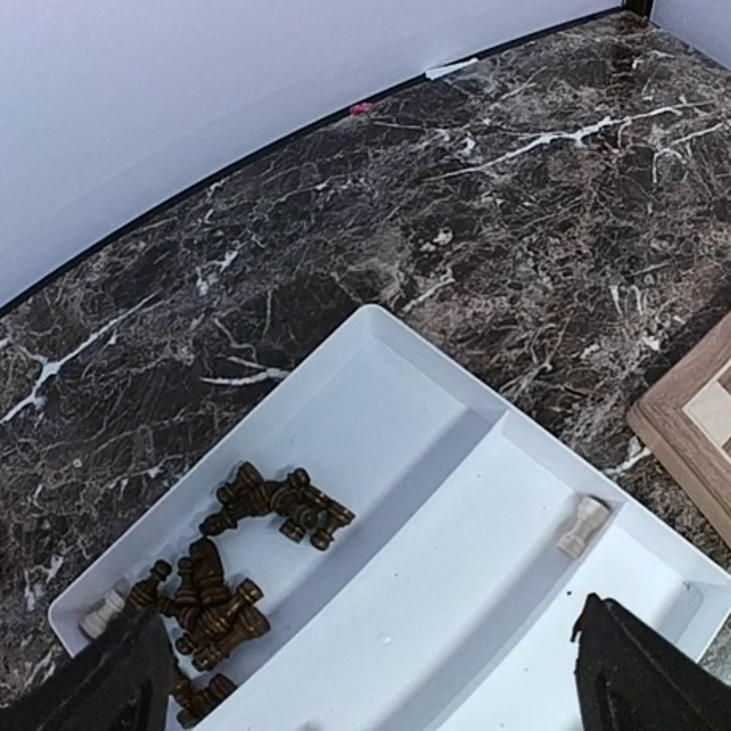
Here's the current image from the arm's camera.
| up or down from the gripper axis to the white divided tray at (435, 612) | down |
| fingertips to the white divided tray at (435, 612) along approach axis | 12.2 centimeters |
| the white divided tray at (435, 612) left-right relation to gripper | right |
